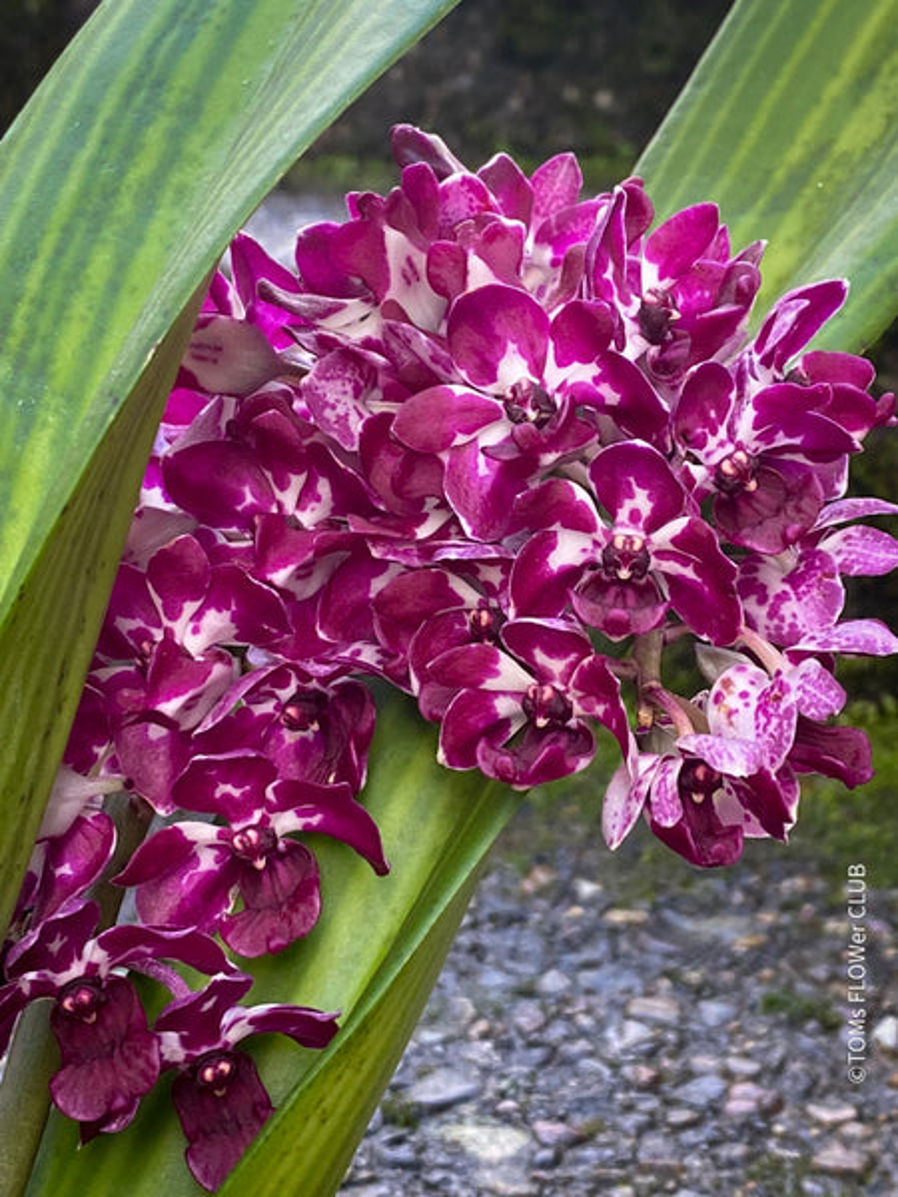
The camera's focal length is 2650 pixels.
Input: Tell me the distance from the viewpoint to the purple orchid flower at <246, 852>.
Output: The purple orchid flower at <246, 852> sits about 30.4 cm away.
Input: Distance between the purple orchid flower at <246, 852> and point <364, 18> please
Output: ~9.5 cm
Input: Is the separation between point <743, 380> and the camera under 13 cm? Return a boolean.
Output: false
